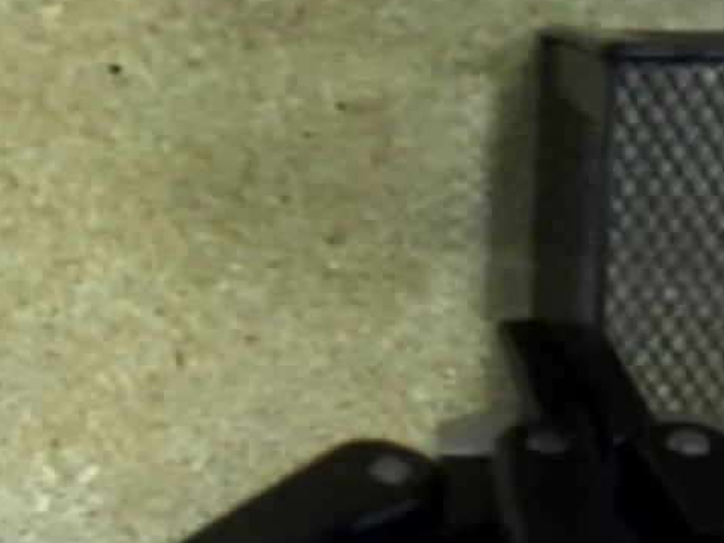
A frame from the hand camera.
If I'm looking through this camera, how far away is pixel (x=270, y=364)? ~18.9 cm.
How far back from the lens is pixel (x=559, y=109)? ~17.6 cm.
Give the depth of pixel (x=333, y=352) relative to the camera. ~19.1 cm.
Give the depth of pixel (x=219, y=480) relative to the camera. ~19.1 cm.
distance camera pixel (x=497, y=146) ~19.1 cm.
Is the gap between the camera and pixel (x=249, y=478) smaller than 30 cm? Yes.
If you stretched a string from pixel (x=249, y=478) straight to pixel (x=219, y=480), how long would it be? ~0.6 cm.
